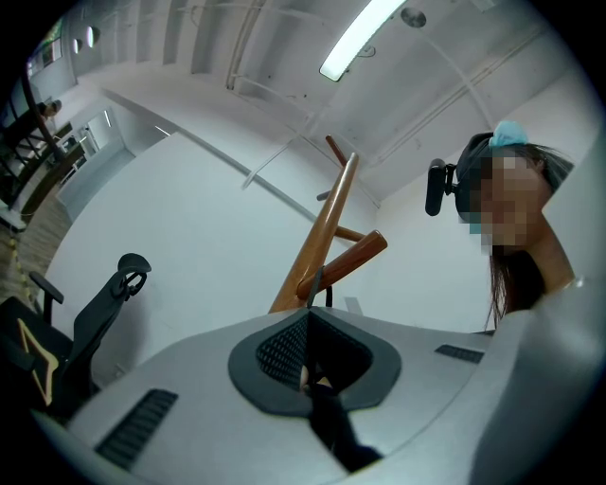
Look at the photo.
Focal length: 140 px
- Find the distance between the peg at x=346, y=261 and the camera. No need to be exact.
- 12 centimetres
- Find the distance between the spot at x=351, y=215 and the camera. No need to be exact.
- 149 centimetres
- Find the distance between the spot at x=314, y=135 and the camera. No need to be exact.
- 161 centimetres
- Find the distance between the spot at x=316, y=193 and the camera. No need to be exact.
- 136 centimetres
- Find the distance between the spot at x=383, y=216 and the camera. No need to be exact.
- 162 centimetres
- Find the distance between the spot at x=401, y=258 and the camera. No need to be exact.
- 110 centimetres
